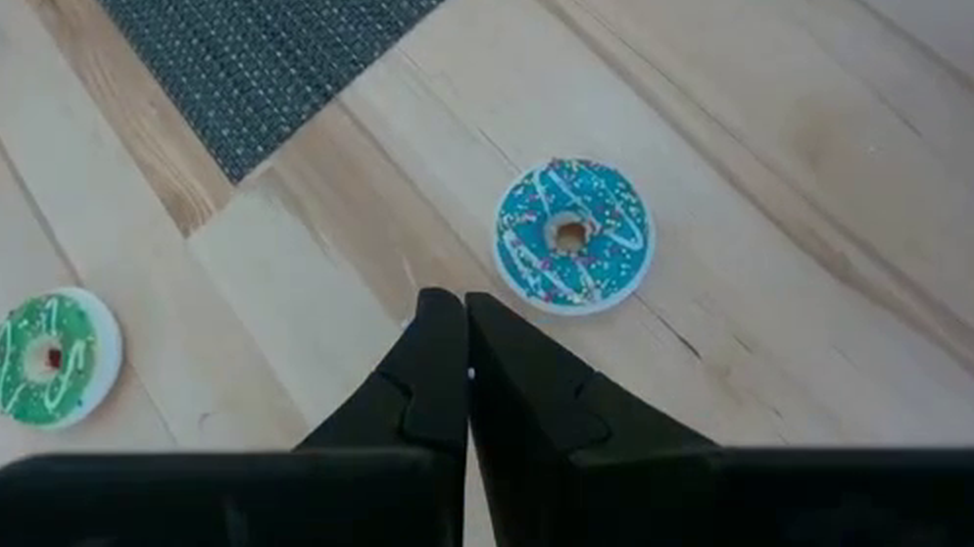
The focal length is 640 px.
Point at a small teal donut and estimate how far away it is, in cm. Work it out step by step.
Position in the image: (577, 238)
Edge pixels: (496, 237), (653, 237)
Size in pixels = 653 - 496 = 157 px
Real size ~ 4.6 cm
Depth = focal length * real size / size in pixels = 640 * 4.6 / 157 = 18.8 cm
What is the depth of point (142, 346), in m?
0.234
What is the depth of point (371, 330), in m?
0.215
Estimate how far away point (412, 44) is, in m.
0.238
